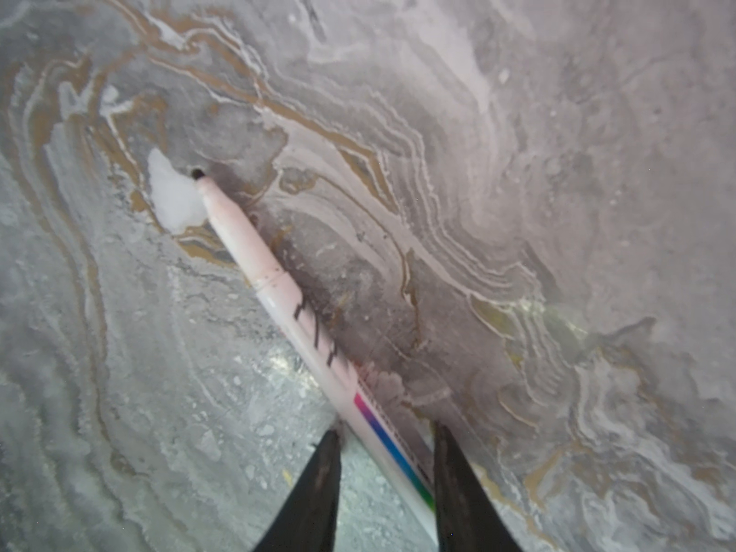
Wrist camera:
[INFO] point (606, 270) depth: 7.9 cm
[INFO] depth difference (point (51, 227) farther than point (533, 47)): 2.5 cm
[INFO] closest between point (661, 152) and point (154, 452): Point (661, 152)
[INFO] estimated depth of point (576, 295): 8.1 cm
